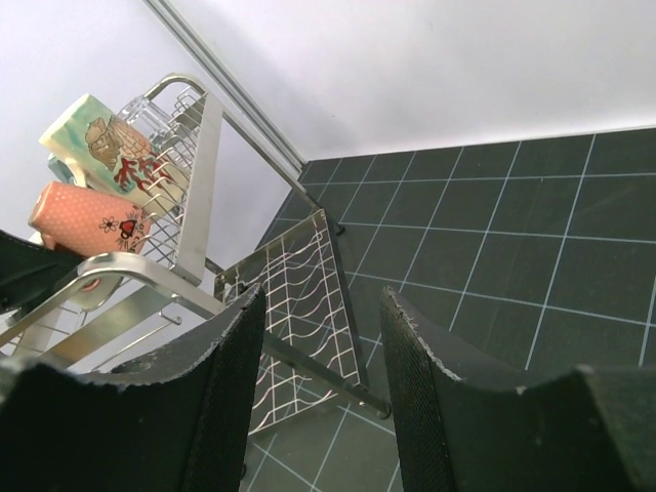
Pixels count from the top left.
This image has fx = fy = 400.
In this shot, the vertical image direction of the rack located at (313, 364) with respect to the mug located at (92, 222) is down.
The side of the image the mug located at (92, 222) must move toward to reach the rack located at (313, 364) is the right.
